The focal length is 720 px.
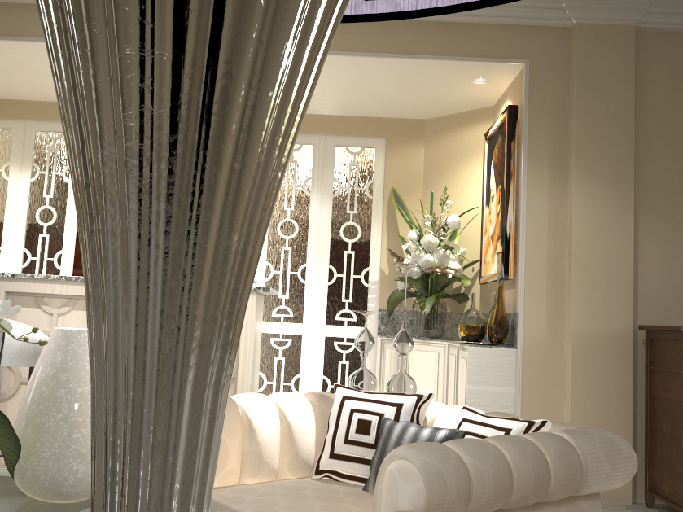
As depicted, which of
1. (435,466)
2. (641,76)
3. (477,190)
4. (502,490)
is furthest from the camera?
(477,190)

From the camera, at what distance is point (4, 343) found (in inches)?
95.2

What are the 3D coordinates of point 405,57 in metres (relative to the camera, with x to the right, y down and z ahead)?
(0.32, -0.99, 3.57)

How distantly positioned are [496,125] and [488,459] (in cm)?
289

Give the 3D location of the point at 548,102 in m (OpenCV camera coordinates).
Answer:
(1.01, -0.75, 3.56)

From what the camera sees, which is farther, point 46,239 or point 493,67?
point 46,239

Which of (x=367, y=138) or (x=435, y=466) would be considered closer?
(x=435, y=466)

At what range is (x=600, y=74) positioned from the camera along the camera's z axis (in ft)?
11.5

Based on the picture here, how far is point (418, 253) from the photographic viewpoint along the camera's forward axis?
164 inches

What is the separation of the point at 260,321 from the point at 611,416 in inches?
65.5

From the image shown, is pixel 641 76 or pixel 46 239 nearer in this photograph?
pixel 641 76

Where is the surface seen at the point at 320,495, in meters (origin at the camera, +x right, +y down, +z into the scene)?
(-0.05, 0.54, 1.64)

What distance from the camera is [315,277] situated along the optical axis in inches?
180

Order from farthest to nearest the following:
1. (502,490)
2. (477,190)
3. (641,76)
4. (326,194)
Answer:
(326,194)
(477,190)
(641,76)
(502,490)

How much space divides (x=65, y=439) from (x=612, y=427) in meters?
2.61

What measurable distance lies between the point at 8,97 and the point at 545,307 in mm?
3564

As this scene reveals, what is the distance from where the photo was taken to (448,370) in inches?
157

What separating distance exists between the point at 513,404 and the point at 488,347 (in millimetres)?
290

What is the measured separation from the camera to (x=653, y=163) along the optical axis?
11.6ft

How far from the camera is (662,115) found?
11.7ft

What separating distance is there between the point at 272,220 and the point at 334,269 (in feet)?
1.65

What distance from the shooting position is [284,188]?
462 cm

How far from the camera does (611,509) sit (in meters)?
3.24
